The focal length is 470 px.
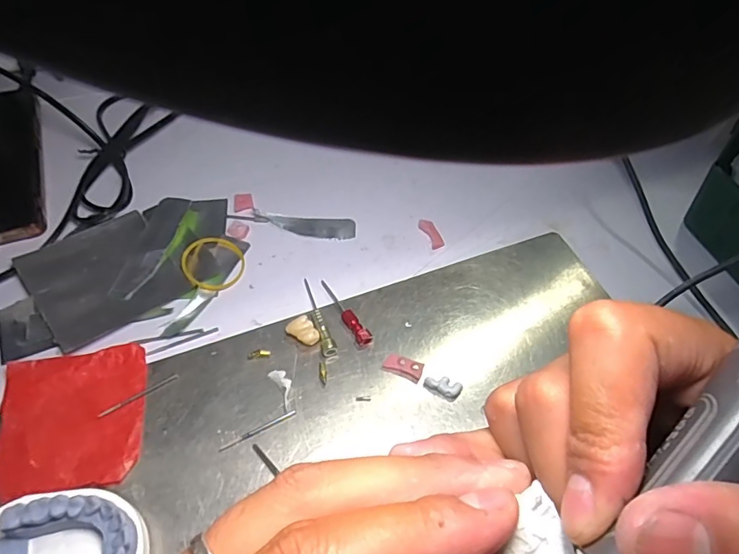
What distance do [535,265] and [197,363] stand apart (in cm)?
24.2

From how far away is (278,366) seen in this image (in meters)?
0.299

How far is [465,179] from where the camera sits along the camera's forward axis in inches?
15.99

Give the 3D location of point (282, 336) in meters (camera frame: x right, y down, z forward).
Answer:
(-0.056, 0.038, 0.311)

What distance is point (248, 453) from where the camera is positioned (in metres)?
0.267

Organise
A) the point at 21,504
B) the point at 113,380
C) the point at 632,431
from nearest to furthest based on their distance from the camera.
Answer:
the point at 632,431 < the point at 21,504 < the point at 113,380

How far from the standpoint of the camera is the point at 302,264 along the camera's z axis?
1.137 feet

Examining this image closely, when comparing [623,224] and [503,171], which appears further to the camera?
[503,171]

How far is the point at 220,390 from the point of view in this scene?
29.0 cm

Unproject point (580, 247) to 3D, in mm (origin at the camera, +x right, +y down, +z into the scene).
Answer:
(167, -24, 356)

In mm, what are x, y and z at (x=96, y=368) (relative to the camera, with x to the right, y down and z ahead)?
(-161, 54, 297)

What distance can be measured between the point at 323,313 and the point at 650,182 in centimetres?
31.1

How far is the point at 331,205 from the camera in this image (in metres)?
0.379

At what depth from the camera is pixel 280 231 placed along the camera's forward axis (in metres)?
0.364

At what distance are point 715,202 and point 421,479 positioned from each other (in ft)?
1.128

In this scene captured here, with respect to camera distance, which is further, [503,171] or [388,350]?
[503,171]

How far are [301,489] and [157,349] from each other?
22.3cm

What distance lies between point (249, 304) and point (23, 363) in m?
0.128

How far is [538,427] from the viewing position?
0.404 feet

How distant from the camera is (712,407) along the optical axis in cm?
10.5

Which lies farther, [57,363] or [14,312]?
[14,312]

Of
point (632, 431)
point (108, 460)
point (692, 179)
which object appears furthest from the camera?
point (692, 179)

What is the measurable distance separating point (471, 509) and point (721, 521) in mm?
49
